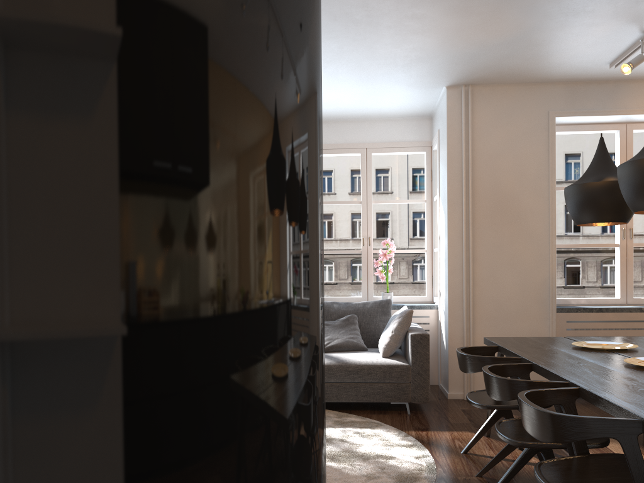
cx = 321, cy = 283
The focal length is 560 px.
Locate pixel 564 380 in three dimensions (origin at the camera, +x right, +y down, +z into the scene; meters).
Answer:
(1.04, 0.42, 2.38)

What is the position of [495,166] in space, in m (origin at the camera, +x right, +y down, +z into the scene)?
(1.54, -1.03, 4.93)

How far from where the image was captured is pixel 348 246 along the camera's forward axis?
198 ft

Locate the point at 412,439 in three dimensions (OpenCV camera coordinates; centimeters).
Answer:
(61, 105, 375)

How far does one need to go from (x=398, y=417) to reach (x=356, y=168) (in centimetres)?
5759

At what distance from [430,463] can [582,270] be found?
49841mm

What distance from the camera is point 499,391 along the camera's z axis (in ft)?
8.08

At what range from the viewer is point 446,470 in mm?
3185

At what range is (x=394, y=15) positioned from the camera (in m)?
3.57

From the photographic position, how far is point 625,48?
4131 mm

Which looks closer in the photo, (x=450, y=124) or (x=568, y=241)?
(x=450, y=124)

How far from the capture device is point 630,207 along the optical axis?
2.65 meters

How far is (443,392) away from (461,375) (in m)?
0.36

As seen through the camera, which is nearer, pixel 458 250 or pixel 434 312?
pixel 458 250

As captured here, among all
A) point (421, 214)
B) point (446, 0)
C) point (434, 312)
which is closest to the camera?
point (446, 0)

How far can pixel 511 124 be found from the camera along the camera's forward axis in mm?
4916

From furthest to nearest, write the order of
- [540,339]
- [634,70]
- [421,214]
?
[421,214] → [634,70] → [540,339]

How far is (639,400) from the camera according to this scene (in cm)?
194

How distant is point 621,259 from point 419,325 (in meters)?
1.94

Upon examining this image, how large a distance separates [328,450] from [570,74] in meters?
3.67

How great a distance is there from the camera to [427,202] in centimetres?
591

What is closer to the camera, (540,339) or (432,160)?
(540,339)

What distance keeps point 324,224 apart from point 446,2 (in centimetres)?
5795
